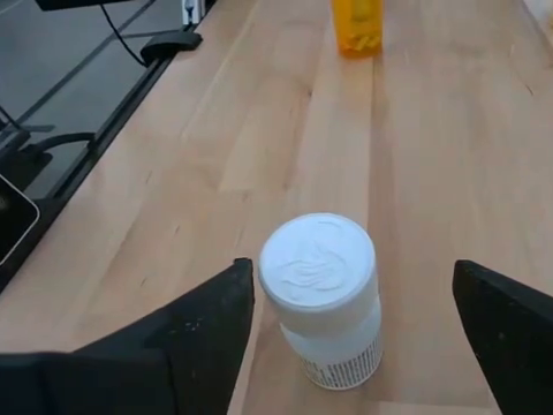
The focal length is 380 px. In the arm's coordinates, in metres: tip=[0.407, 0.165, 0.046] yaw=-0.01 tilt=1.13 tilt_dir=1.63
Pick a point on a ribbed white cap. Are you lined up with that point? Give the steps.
Ribbed white cap: at (318, 254)
Where the gripper would land if lowered vertically: (361, 272)
Gap right in the image ≈ -0.011 m
Gap up in the image ≈ 0.000 m
Image right, in the arm's axes = (cos(yaw), sin(yaw)) = (cos(-0.01), sin(-0.01)) = (1.000, -0.010)
Image up, in the arm's axes = (-sin(yaw), cos(yaw)) = (0.010, 1.000)
Move = gap right * image right + gap up * image up = -0.011 * (1.000, -0.010) + 0.000 * (0.010, 1.000) = (-0.011, 0.000) m
Goal = tip + move = (0.407, 0.165) + (-0.011, 0.000) = (0.396, 0.165) m
Length of the move = sqrt((-0.011)^2 + 0.000^2) = 0.011 m
Lined up (within 0.02 m)? 0.011 < 0.02, so yes
